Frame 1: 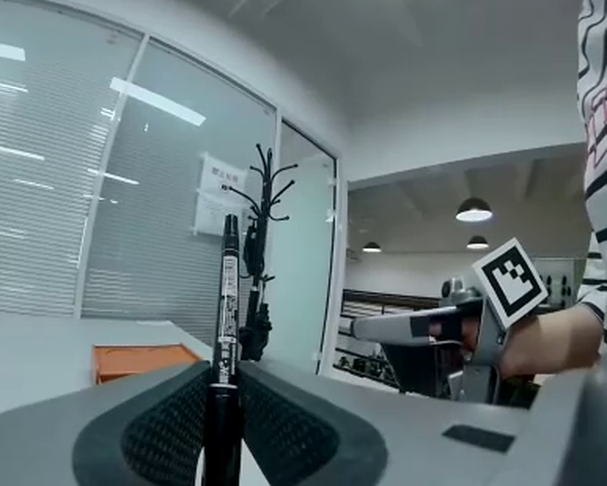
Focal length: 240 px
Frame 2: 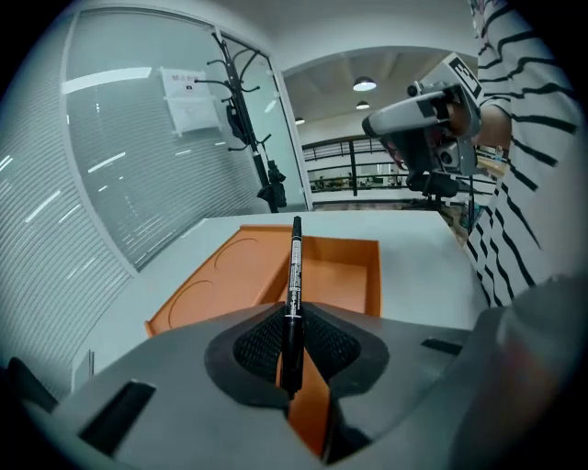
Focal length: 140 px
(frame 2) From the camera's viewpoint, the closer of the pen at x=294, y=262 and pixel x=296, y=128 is the pen at x=294, y=262.
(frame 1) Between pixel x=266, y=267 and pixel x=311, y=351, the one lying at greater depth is pixel x=311, y=351.
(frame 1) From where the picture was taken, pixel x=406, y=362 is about 0.24 m away.
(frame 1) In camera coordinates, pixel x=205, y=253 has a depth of 1.27 m.
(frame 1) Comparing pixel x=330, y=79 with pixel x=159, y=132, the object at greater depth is pixel x=330, y=79.
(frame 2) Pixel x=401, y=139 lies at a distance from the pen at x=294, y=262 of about 0.19 m.
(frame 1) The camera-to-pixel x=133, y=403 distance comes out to 0.05 m.
